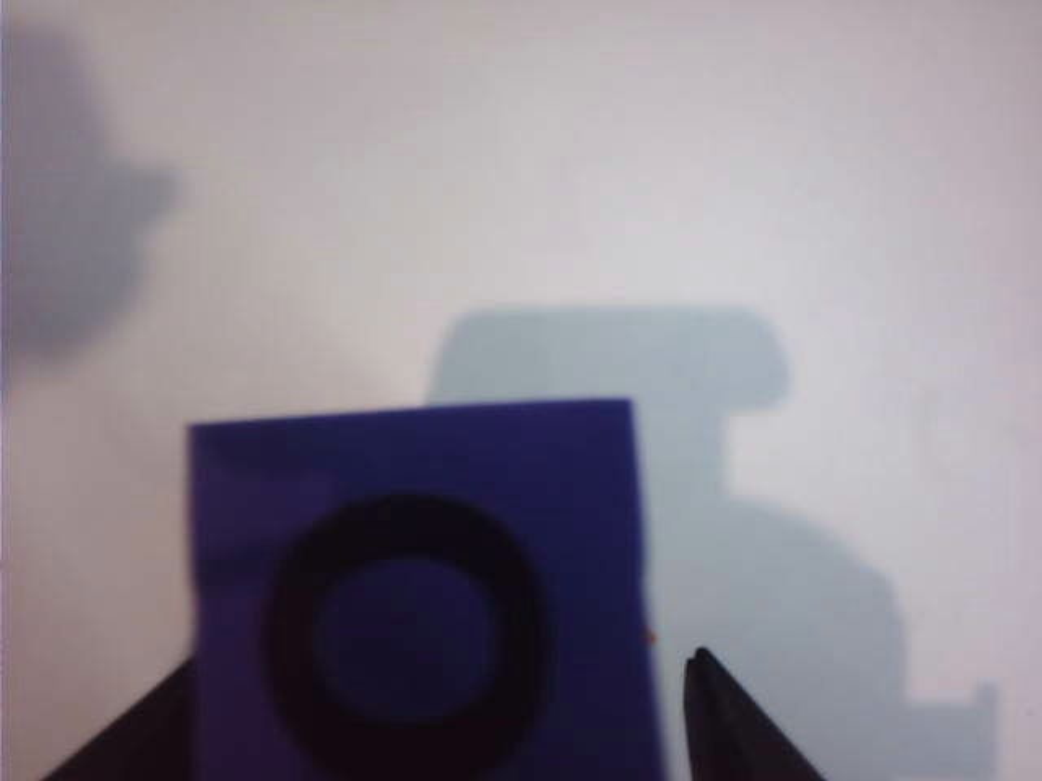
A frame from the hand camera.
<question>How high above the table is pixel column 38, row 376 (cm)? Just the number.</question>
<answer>0.0</answer>
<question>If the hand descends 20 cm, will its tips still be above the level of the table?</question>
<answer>no</answer>
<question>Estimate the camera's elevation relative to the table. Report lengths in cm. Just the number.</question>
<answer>18.1</answer>
